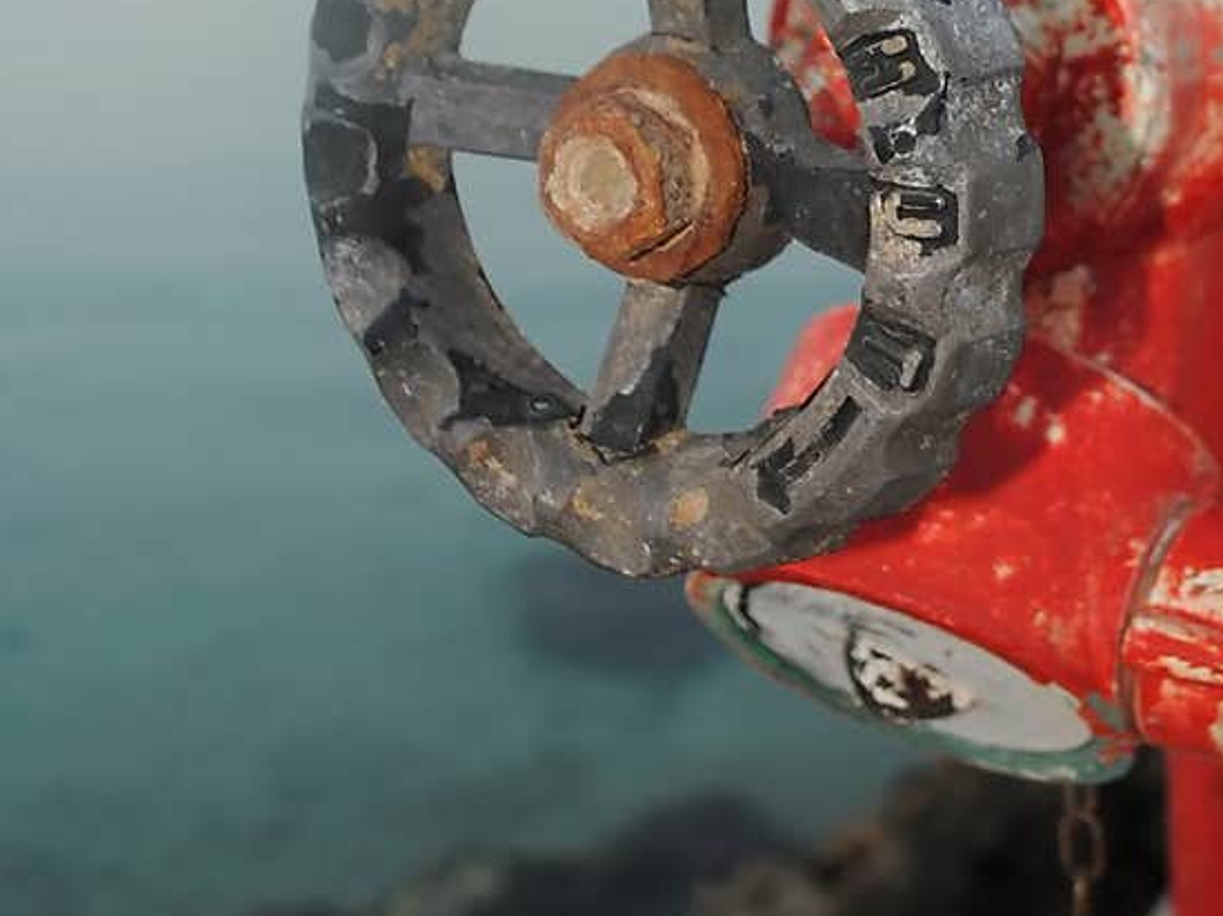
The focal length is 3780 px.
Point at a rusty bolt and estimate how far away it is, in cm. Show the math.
Pixel: (645, 165)
Endpoints: (612, 56), (674, 279)
Apparent size = sqrt((674 - 612)^2 + (279 - 56)^2) = 231 px
Real size ≈ 3.9 cm
Depth = focal length * real size / apparent size = 3780 * 3.9 / 231 = 63.8 cm
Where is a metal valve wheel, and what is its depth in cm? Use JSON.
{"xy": [674, 158], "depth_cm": 63.7}
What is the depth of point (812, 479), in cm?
63.3
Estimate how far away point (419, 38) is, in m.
0.67
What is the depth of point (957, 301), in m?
0.63
